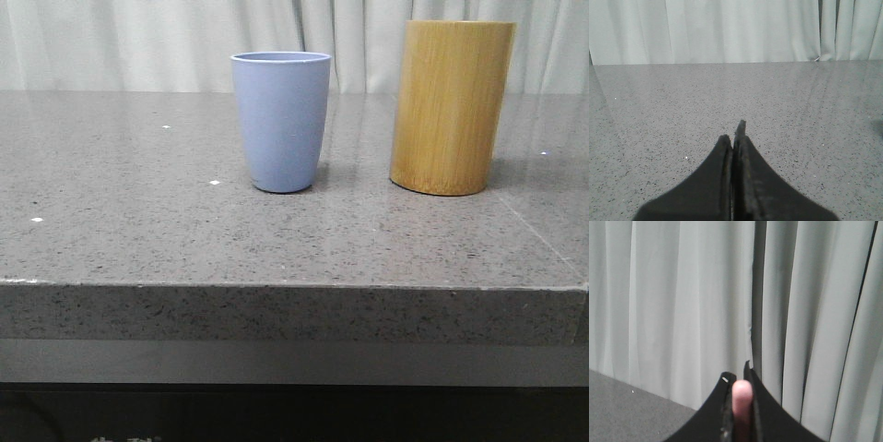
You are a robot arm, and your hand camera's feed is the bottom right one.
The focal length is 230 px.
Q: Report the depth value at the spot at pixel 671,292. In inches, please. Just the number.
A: 28.8
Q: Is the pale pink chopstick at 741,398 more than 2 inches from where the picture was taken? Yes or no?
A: yes
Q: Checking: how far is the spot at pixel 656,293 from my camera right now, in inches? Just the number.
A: 28.8
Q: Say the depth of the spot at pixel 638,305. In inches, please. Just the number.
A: 29.9
